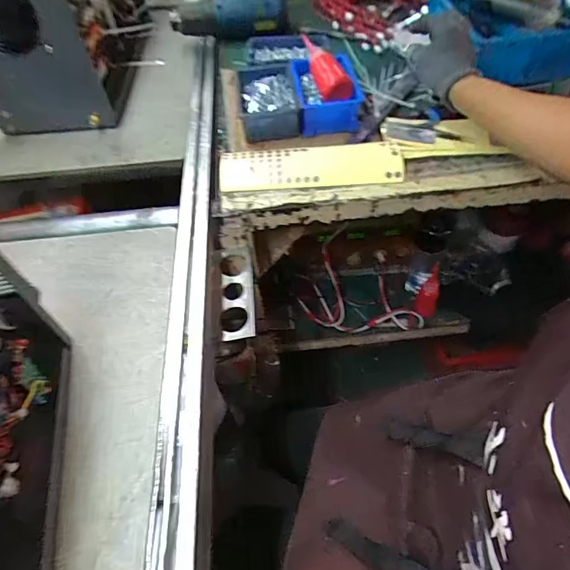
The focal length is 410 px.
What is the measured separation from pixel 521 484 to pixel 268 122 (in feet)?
1.792

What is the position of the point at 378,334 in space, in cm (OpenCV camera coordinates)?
(20.8, 11.0, 91.8)

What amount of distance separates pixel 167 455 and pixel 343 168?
434 mm

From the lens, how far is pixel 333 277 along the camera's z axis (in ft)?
3.161

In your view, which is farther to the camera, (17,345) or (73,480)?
(17,345)

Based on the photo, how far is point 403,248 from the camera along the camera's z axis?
37.93 inches

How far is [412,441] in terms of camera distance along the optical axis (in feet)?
1.599

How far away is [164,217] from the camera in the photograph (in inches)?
24.41

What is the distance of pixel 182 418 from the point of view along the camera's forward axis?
1.393 feet

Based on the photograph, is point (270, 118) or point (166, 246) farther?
point (270, 118)

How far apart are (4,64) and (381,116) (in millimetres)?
587

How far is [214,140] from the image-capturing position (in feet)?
2.157

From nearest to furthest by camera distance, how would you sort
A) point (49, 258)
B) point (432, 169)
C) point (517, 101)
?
point (517, 101), point (49, 258), point (432, 169)

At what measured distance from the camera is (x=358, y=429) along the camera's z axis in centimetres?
57.9

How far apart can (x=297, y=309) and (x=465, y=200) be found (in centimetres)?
46.0

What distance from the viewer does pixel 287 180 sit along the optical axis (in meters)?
0.592

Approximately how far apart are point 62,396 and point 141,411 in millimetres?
90

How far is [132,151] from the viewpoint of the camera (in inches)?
27.24

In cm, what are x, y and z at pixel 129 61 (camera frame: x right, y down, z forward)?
(-30.2, -43.4, 80.2)

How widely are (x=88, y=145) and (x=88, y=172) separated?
47 millimetres

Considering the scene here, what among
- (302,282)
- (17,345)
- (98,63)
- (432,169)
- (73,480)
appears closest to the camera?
(73,480)

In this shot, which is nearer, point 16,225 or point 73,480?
point 73,480

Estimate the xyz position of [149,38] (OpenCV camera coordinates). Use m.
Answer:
(-0.271, -0.494, 0.827)
